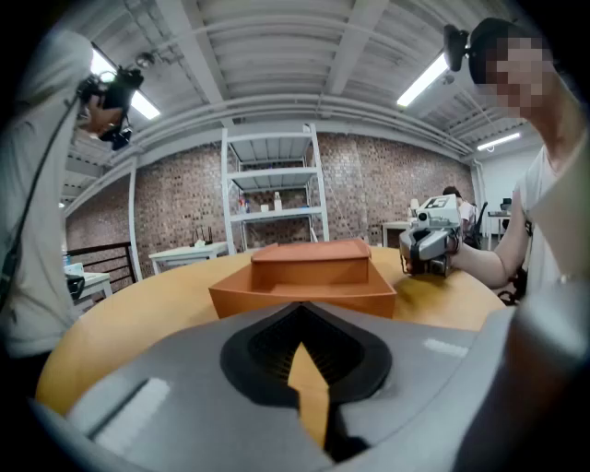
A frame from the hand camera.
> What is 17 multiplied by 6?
17 multiplied by 6 is 102.
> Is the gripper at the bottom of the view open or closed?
The gripper looks open, with a gap showing between its jaws.
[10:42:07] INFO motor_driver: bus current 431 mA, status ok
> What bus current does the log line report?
431 mA
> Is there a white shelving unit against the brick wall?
Yes, there is.
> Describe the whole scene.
A wrist or hand-held gripper camera looks across a round yellow-brown table with an orange box on it. People are on both sides, and the one on the right is holding a grey and white device. Behind them are a white shelving unit, a brick-patterned wall and a white ceiling with beams and strip lights.
> Determine whether the spot at (359, 195) is positioned farther from the camera than the spot at (271, 274). (yes/no)
Yes.
> Does the camera see the spot at (309, 276) at a greater distance than the spot at (324, 214)? (yes/no)
No.
